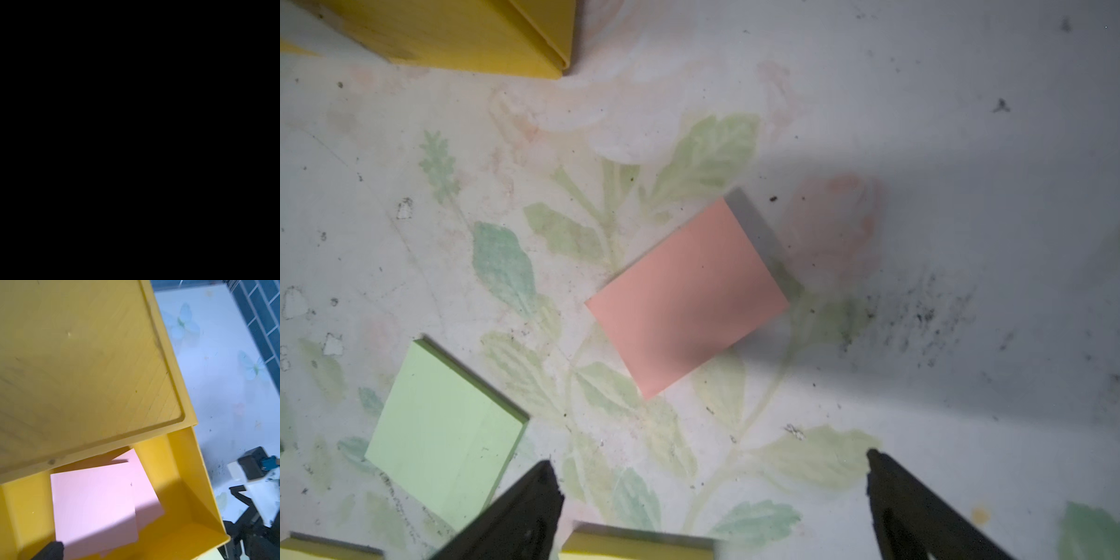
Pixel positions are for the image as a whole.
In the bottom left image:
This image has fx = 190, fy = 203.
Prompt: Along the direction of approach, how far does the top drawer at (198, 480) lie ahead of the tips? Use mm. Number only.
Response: 99

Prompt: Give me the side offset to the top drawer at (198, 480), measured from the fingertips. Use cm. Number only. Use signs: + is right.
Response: 4.4

